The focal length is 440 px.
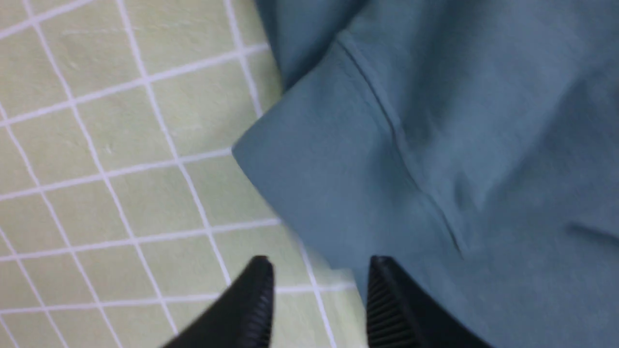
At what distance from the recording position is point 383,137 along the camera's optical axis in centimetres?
18.4

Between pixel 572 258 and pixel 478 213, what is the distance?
1.62 inches

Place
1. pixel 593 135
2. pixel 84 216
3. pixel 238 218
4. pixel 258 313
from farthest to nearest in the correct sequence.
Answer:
pixel 84 216, pixel 238 218, pixel 593 135, pixel 258 313

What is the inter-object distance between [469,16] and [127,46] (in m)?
0.147

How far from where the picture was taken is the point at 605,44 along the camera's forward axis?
150 millimetres

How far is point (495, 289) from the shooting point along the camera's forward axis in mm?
195

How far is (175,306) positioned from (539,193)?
0.658ft

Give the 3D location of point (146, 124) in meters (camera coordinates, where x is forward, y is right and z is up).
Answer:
(0.213, -0.080, 0.027)

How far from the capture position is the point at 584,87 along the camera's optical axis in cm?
15.7

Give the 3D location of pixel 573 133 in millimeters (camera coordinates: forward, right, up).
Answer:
(164, 98, 17)

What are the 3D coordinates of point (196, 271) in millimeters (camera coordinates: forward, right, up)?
(241, -63, -51)

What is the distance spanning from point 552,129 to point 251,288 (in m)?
0.132

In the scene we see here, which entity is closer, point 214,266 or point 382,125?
point 382,125

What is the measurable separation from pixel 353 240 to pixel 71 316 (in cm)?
20.1

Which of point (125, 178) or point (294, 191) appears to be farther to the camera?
point (125, 178)

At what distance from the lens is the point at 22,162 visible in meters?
0.245

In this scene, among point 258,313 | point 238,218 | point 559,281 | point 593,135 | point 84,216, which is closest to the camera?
point 258,313

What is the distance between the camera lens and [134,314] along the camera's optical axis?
0.268m

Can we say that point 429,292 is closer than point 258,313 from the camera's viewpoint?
No

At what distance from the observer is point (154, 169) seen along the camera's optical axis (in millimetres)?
223

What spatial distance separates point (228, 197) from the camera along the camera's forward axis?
0.711 ft

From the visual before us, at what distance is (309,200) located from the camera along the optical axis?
0.660ft

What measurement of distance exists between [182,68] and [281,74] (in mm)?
47
